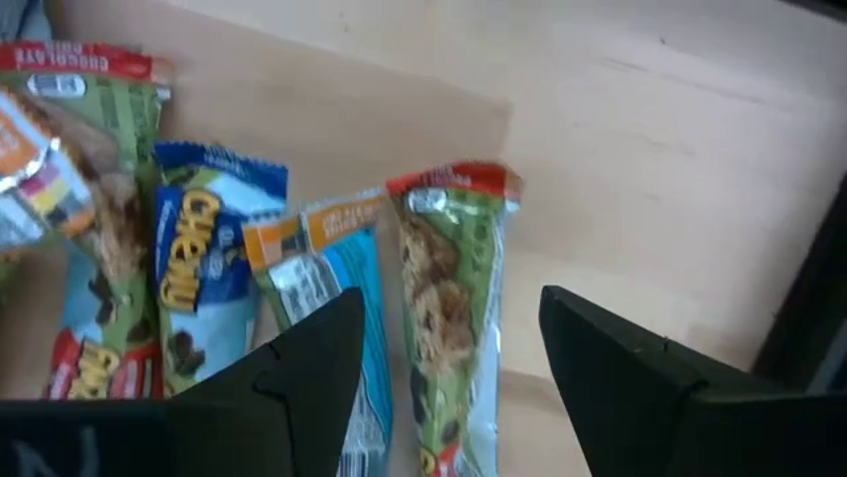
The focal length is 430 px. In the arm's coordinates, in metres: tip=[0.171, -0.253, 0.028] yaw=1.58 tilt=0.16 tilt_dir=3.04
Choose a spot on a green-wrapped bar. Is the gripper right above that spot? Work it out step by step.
Green-wrapped bar: pixel (457, 252)
Going straight down, the gripper lands at: (457, 288)
Error right in the image ~ 0.000 m
Error up in the image ~ 0.010 m
Image right, in the arm's axes = (cos(yaw), sin(yaw)) = (cos(1.58), sin(1.58)) = (-0.009, 1.000)
Image up, in the arm's axes = (-sin(yaw), cos(yaw)) = (-1.000, -0.009)
Move = error right * image right + error up * image up = 0.000 * (-0.009, 1.000) + 0.010 * (-1.000, -0.009) = (-0.010, 0.000) m
New position = tip + move = (0.171, -0.253) + (-0.010, 0.000) = (0.161, -0.253) m
Distance to move = sqrt((-0.010)**2 + 0.000**2) = 0.010 m
Lined up (within 0.02 m)? 0.010 < 0.02, so yes
